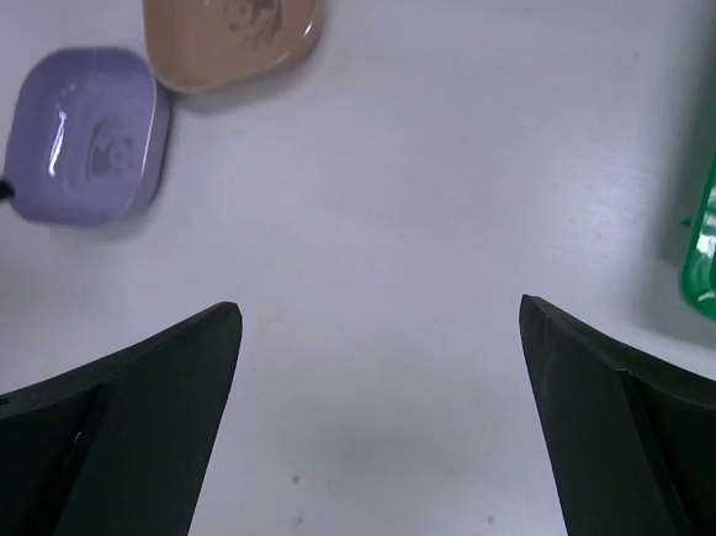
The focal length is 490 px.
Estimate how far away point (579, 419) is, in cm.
10.2
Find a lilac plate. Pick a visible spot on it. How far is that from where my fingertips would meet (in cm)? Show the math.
Where the fingertips would meet: pixel (379, 310), depth ≈ 14.9 cm
Lilac plate: pixel (91, 117), depth ≈ 41.1 cm
Ahead = object depth - fingertip depth = 41.1 - 14.9 = 26.2 cm
Right of the fingertips ≈ -25.5 cm
Down from the fingertips ≈ -13.0 cm
Distance = √(ahead² + right² + down²) = √(26.2² + (-25.5)² + (-13.0)²) = 38.8 cm
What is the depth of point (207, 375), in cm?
12.2
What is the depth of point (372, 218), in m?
0.328
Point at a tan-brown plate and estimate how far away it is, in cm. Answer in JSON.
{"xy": [231, 12], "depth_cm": 38.0}
